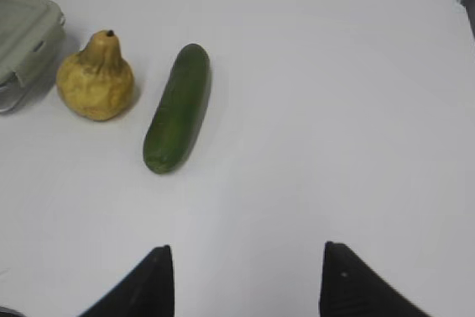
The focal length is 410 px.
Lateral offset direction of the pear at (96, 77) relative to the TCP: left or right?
Left.
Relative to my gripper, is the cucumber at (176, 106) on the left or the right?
Left.
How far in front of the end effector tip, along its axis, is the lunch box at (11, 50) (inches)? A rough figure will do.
Approx. 12 inches.
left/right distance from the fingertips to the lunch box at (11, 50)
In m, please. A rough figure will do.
0.22 meters left.
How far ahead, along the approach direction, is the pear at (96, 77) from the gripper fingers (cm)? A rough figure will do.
Approx. 30 centimeters.
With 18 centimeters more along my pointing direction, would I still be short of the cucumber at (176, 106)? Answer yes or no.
Yes.
